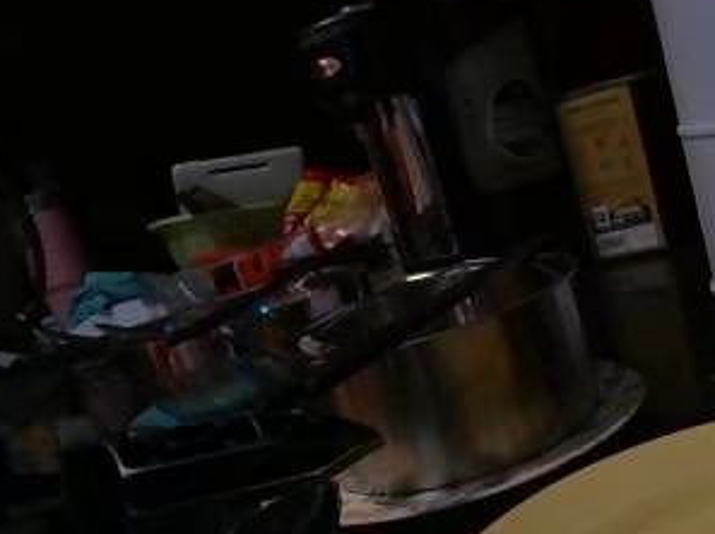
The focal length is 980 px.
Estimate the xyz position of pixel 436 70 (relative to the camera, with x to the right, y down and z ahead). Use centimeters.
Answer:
(6.5, -15.7, 80.5)

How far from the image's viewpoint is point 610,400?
450 millimetres

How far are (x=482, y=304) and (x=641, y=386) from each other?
87mm

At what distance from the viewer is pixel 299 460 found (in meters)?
0.233

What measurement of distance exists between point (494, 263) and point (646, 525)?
207 millimetres

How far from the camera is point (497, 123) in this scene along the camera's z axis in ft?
2.659

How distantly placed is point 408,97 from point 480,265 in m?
0.313

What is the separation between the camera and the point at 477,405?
41.6 centimetres

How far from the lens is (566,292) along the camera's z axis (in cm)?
44.0

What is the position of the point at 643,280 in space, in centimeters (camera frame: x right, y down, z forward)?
(21.7, 0.9, 72.4)

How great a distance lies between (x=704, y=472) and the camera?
328 millimetres

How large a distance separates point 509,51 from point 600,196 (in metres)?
0.141

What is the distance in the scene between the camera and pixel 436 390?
413mm

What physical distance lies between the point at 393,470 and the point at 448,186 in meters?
0.421

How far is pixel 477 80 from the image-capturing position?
0.808 meters

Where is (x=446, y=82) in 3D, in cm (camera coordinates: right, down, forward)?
(7.3, -14.8, 80.6)

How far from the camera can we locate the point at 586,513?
0.323 m
